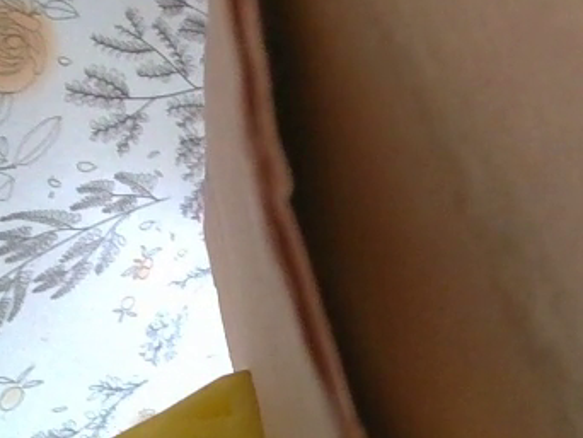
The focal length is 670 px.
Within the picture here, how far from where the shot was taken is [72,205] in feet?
0.742

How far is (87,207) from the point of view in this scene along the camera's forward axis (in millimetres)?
231

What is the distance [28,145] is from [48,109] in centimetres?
1.3

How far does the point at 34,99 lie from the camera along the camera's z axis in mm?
207

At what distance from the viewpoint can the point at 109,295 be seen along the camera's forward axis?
0.812 ft

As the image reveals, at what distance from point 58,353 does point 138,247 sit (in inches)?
1.86

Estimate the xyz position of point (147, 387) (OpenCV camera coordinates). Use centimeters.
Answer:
(-5.8, 6.8, 27.3)

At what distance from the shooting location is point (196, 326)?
0.944ft

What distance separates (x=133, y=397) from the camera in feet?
0.879

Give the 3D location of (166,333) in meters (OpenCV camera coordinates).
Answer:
(-0.051, 0.046, 0.274)

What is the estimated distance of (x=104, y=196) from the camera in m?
0.236

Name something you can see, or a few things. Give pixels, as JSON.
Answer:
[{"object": "cardboard wall", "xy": [488, 101]}]

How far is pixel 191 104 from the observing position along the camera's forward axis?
0.258m

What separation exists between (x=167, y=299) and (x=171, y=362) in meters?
0.029
